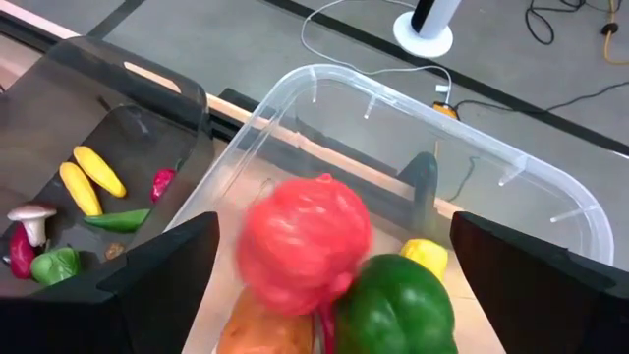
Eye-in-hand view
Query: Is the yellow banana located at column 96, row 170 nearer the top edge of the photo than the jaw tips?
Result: Yes.
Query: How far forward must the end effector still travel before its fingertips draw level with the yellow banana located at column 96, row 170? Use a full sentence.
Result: The remaining forward travel before the fingers are even with the yellow banana located at column 96, row 170 is 17.1 centimeters.
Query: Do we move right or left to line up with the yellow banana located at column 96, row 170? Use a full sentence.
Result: Compared with the jaws, the yellow banana located at column 96, row 170 is off to the left.
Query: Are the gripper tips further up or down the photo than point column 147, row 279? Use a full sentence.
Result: In the photo, the gripper tips appear further up.
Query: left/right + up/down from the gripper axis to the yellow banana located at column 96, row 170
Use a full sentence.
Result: The gripper should go 20.4 centimeters to the left and 4.0 centimeters down.
